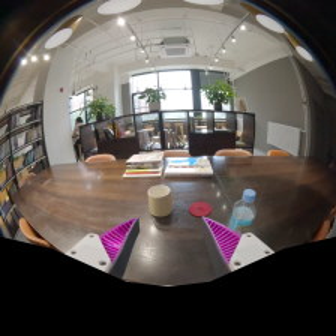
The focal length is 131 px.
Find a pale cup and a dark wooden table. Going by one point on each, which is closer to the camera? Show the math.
Pale cup: pixel (159, 201), depth: about 42.7 cm
Dark wooden table: pixel (90, 195), depth: about 60.0 cm
Comparison: 42.7 < 60.0
Closer to the camera: pale cup
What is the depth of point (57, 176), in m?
0.89
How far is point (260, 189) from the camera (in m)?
0.53
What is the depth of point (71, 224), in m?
0.39
